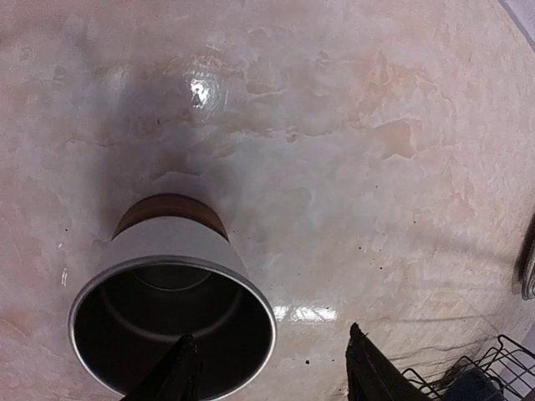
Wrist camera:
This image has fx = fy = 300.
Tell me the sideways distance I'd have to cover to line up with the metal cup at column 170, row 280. left: 6.2cm
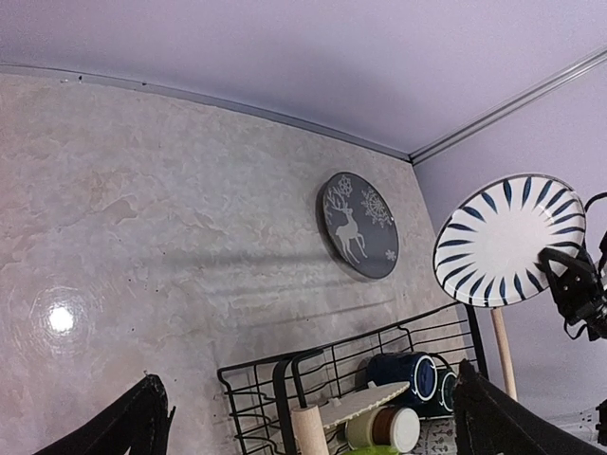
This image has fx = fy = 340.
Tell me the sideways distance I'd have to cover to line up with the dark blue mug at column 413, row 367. right: 15.6cm
